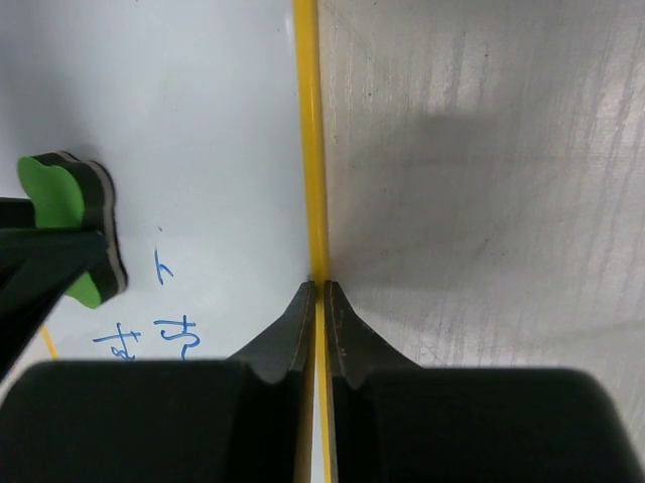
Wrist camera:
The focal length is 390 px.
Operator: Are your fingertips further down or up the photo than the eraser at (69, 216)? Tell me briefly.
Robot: The fingertips are further down in the photo.
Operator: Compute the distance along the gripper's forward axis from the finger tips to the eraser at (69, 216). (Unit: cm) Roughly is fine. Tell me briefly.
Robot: 4 centimeters.
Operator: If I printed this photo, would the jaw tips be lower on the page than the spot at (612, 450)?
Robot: No.
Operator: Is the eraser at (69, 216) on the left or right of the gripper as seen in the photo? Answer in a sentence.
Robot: The answer is left.
